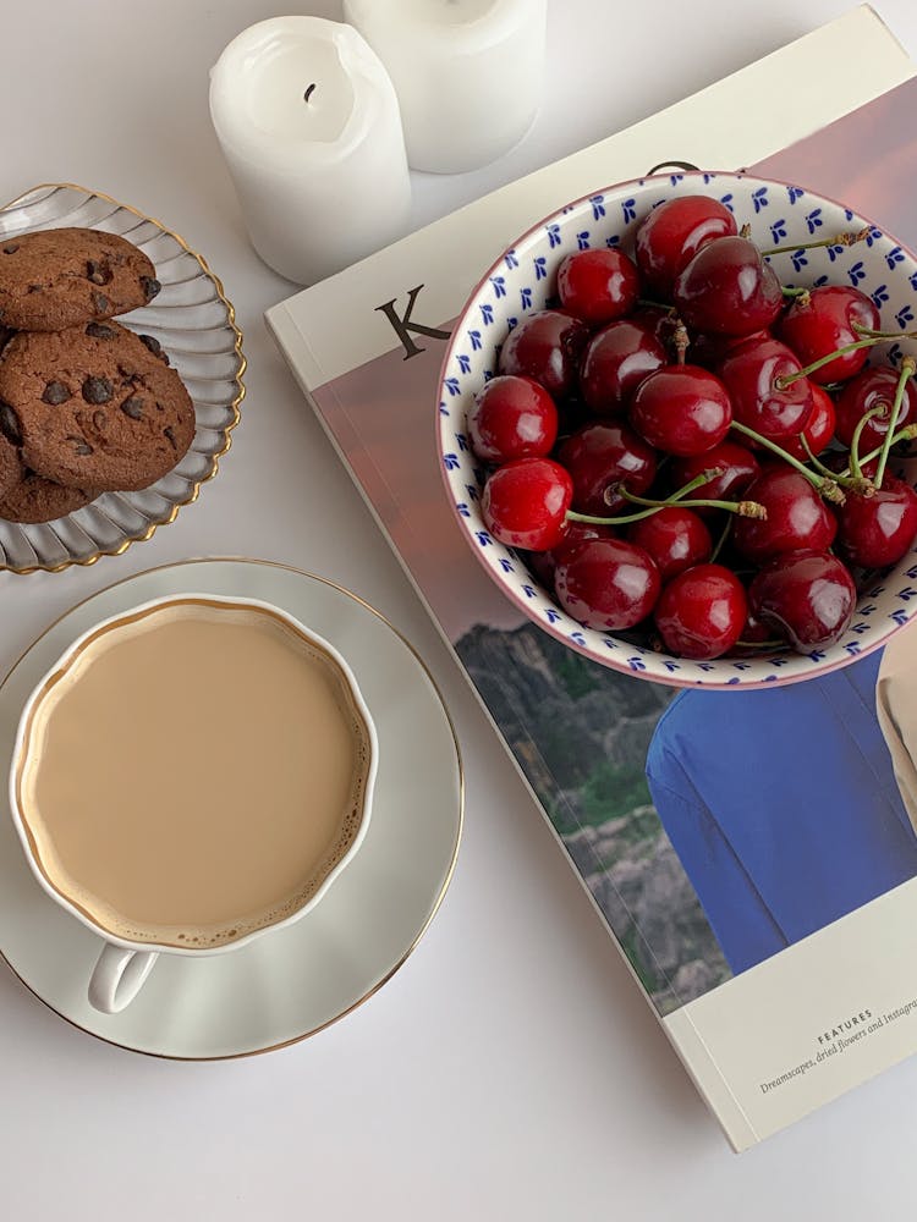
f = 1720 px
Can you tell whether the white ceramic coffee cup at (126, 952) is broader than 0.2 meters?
No
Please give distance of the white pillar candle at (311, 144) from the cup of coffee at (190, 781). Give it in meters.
About 0.190 meters
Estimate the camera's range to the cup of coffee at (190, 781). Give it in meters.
About 0.496 meters
